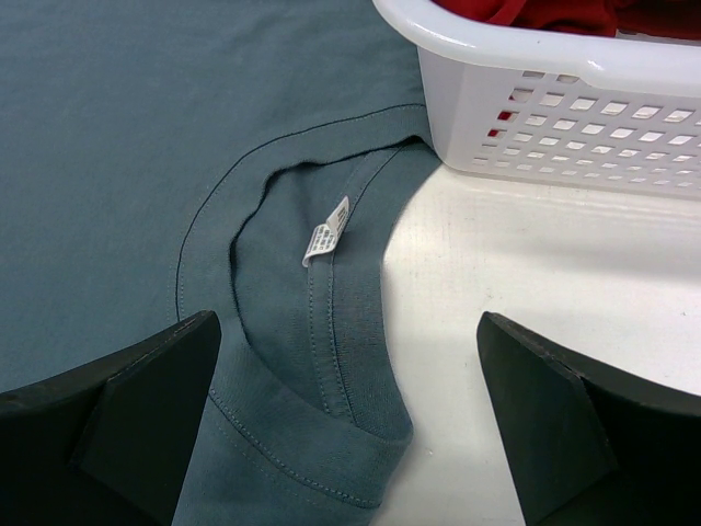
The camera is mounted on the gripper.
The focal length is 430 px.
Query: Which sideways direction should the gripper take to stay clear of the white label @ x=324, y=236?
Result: right
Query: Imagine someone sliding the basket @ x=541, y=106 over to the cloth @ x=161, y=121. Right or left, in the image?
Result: left
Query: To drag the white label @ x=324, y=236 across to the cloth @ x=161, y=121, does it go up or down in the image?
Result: up
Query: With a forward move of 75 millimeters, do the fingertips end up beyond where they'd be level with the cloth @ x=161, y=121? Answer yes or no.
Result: no
